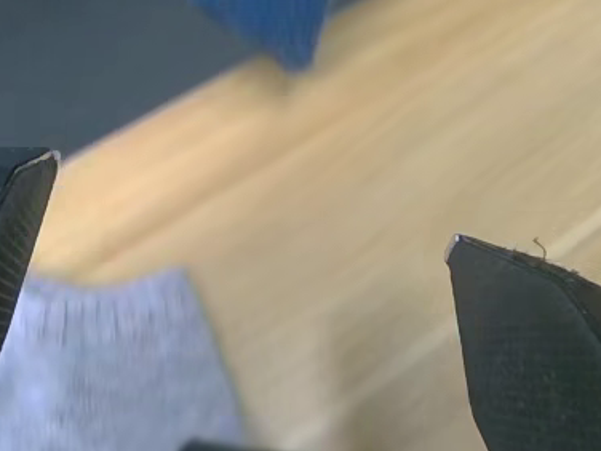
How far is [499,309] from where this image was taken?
97 millimetres

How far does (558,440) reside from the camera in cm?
8.1

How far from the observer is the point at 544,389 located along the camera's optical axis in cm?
8.4

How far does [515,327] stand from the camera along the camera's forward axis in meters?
0.092

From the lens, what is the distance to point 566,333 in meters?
0.082

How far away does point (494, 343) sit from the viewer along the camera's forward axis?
97 millimetres

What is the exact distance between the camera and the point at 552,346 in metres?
0.084

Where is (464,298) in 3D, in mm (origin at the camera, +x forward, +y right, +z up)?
(108, 27, -12)

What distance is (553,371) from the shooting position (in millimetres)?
83

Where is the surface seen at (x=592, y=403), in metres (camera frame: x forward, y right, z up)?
(0.076, 0.033, -0.020)

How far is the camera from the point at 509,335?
9.4 cm
